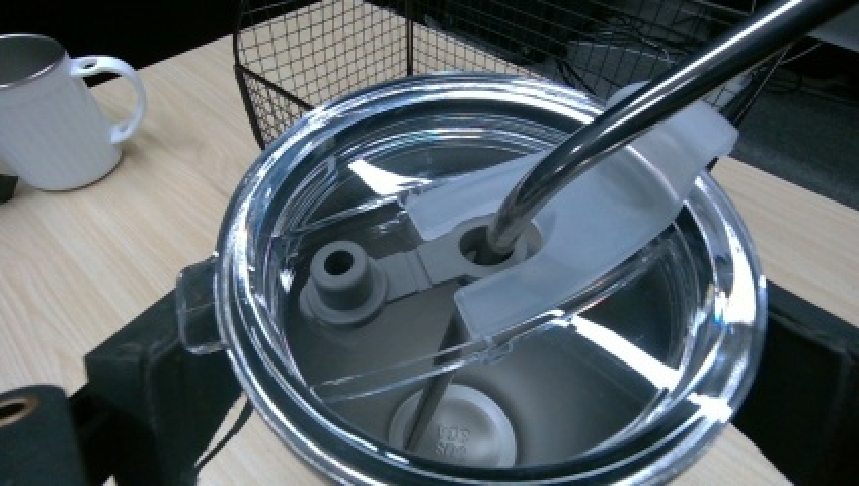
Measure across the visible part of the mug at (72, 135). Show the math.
True span ~ 10.5 cm
Edges: (72, 59), (72, 187)
Span in the image = 187 - 59 = 128 px
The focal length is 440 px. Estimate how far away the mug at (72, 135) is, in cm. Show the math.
Depth = focal length * true span / span in the image = 440 * 10.5 / 128 = 36.1 cm
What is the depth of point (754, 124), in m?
1.565
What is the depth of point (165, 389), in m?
0.059
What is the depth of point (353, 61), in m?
0.542
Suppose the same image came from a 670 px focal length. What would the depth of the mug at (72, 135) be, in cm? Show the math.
Depth = focal length * true span / span in the image = 670 * 10.5 / 128 = 55.0 cm
